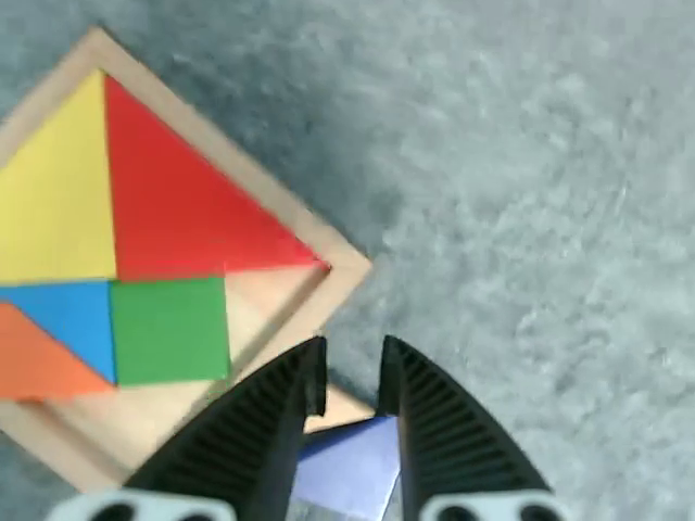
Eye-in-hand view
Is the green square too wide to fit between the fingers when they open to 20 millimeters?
Yes.
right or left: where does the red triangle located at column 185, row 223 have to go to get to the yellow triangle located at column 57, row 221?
Left.
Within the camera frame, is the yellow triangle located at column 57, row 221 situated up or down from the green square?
Up.
